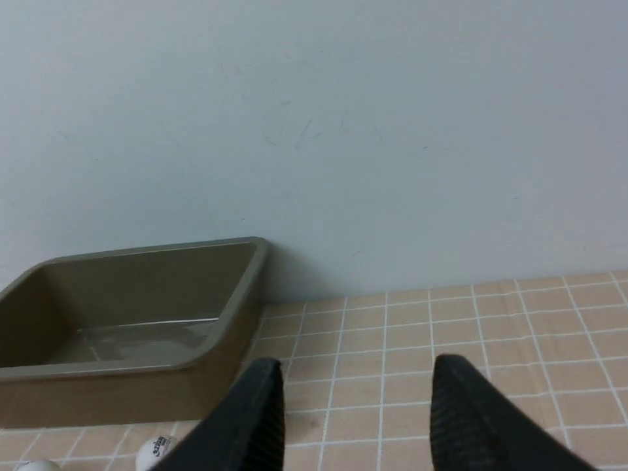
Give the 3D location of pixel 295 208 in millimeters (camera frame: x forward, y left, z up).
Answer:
(654, 20, 30)

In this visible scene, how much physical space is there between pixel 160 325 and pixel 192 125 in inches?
9.66

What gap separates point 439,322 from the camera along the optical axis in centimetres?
60.3

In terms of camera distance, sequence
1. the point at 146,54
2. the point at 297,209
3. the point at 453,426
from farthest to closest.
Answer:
the point at 297,209 > the point at 146,54 > the point at 453,426

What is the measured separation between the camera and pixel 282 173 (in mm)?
638

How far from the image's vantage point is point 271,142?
625 mm

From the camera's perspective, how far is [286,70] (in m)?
0.587

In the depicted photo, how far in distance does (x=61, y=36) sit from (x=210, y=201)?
8.68 inches

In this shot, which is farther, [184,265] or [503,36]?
[184,265]

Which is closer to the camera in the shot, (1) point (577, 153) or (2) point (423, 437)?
(2) point (423, 437)

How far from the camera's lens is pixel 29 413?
0.576 meters

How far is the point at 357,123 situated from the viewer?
598mm

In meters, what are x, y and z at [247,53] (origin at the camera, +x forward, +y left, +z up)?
(0.588, 0.065, 0.178)

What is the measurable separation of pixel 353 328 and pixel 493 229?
181 mm

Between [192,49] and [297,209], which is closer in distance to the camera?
[192,49]

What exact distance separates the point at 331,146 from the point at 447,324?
0.713 ft

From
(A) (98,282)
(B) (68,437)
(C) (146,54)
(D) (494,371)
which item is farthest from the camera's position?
(A) (98,282)

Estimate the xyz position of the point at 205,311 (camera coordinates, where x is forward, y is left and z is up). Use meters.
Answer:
(0.703, 0.128, -0.089)

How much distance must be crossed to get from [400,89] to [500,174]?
134mm

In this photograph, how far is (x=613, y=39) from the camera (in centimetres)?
52.2

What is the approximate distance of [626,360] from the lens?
0.494 metres

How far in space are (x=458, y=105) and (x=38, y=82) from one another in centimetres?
43.6

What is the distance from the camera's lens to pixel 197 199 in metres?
0.671
